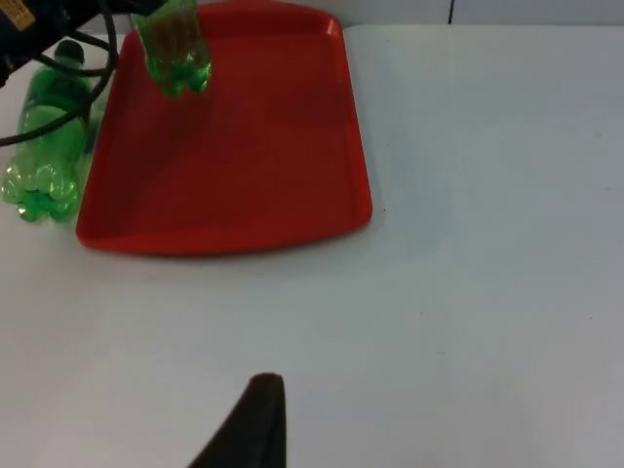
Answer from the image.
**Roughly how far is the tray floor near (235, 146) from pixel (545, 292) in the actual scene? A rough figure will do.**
31 cm

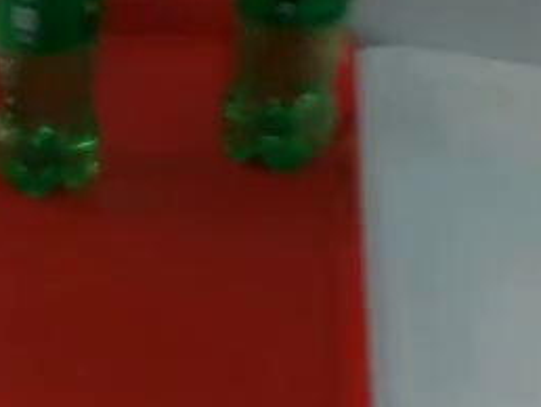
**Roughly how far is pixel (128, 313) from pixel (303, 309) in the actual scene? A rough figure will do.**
8 cm

